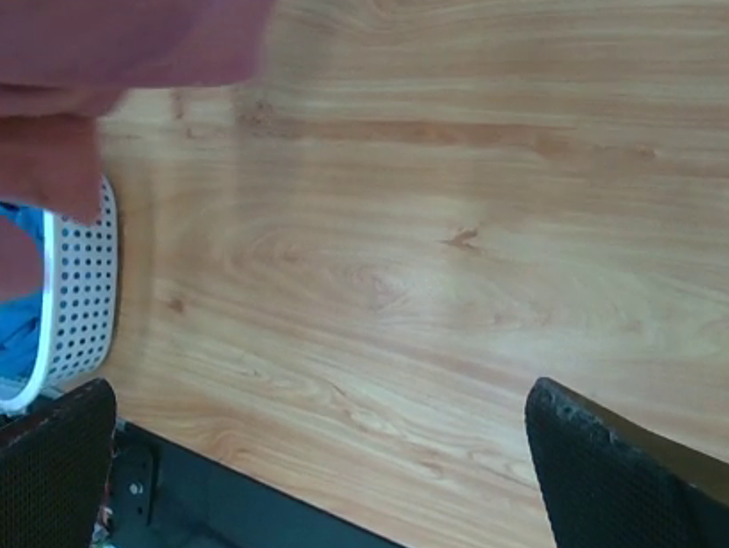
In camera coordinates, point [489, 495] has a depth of 413 millimeters.
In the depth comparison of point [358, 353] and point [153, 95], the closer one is point [358, 353].
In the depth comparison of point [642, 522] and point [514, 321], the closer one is point [642, 522].
